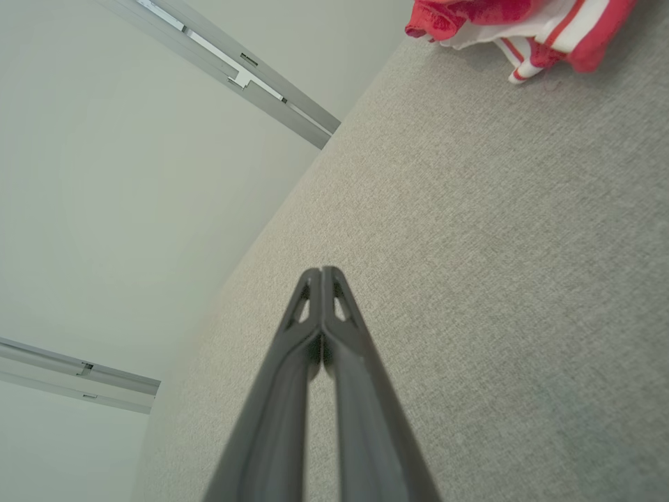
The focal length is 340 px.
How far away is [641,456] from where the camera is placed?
0.117 metres

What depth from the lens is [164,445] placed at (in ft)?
1.473

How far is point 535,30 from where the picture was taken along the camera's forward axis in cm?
16.3

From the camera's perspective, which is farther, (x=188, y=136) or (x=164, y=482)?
(x=188, y=136)

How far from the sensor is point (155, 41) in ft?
1.937

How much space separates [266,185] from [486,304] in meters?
0.687

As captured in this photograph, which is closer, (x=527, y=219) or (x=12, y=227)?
(x=527, y=219)

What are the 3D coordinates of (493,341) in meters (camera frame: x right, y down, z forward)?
(0.072, 0.042, 0.162)

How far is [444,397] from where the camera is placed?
170 mm

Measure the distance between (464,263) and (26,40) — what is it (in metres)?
0.805

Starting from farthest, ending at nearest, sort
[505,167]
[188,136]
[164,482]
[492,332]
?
1. [188,136]
2. [164,482]
3. [505,167]
4. [492,332]

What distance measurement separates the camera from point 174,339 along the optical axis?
3.377 ft

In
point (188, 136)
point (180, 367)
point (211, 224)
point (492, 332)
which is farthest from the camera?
point (211, 224)

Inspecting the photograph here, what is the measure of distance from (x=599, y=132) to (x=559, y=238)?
0.053 m

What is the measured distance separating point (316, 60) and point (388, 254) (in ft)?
1.879

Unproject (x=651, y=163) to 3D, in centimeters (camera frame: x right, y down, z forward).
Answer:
(12.6, -3.5, 14.1)

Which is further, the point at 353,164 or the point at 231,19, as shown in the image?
the point at 231,19

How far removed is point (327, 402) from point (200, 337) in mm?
356

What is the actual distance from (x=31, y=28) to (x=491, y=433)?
0.850m

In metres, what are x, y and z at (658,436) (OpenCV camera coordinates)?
(0.107, 0.061, 0.115)

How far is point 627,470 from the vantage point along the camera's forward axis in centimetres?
11.8

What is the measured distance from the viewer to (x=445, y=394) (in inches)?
6.70

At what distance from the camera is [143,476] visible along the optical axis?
48.2 cm
